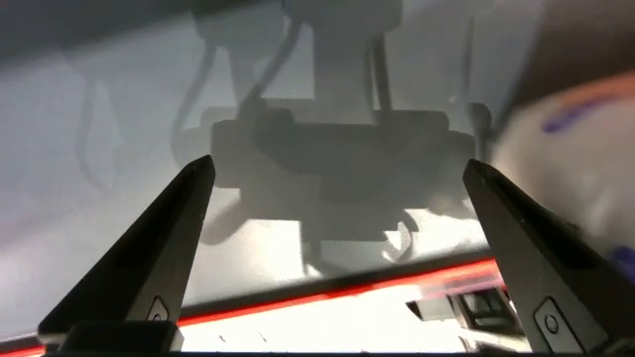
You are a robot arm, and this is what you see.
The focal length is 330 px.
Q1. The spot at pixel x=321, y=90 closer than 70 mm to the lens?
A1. No.

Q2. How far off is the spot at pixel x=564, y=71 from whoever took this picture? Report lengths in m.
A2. 0.140 m.

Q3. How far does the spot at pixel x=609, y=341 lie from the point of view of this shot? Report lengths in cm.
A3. 6.5 cm.

